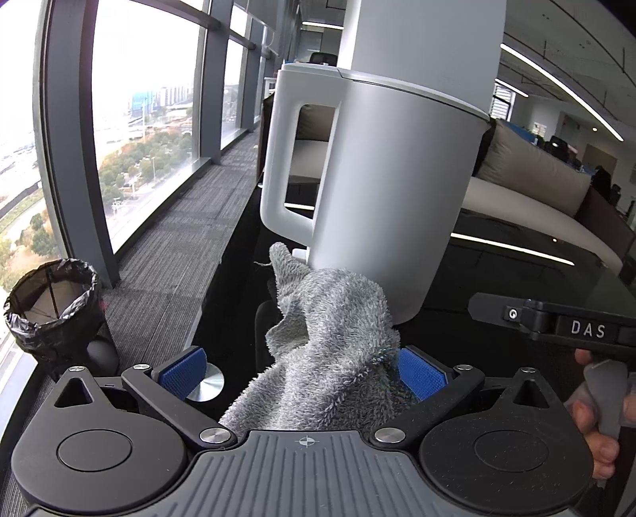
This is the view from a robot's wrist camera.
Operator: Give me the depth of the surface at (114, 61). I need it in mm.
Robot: Its depth is about 836 millimeters.
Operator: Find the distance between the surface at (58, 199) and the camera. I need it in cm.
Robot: 77 centimeters.
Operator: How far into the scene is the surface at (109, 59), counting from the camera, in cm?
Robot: The depth is 80 centimeters.
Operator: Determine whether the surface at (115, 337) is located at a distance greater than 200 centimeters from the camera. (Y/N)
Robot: N.
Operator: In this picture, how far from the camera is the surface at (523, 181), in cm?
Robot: That's 140 centimeters.
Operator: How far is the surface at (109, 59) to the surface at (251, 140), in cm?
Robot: Best guess: 253 centimeters.
